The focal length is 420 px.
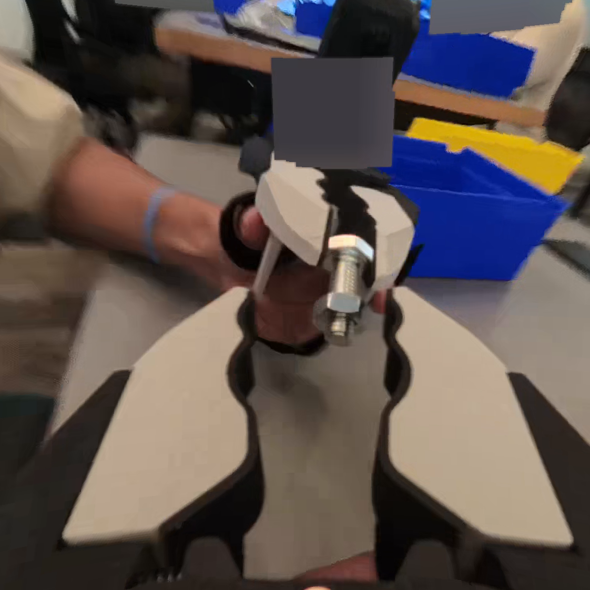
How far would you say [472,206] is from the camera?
41.2cm

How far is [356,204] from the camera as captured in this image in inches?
7.91

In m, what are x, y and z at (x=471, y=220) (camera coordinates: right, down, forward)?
(0.181, -0.074, 0.422)

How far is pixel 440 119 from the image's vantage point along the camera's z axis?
87.1 centimetres

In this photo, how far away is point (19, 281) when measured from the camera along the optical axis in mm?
1543

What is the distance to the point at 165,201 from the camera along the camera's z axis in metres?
0.356

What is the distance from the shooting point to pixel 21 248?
5.633 ft

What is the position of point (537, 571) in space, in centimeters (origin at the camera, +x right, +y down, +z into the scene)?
(3.3, 3.8, 5.3)

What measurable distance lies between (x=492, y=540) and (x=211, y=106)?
3.104 ft

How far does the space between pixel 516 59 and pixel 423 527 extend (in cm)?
114.0

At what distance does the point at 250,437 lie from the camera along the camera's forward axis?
76mm

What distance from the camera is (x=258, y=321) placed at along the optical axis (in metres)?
0.257

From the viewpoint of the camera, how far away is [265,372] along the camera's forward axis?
30.3 cm

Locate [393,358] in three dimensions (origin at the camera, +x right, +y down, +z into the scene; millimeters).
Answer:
(24, 16, 99)
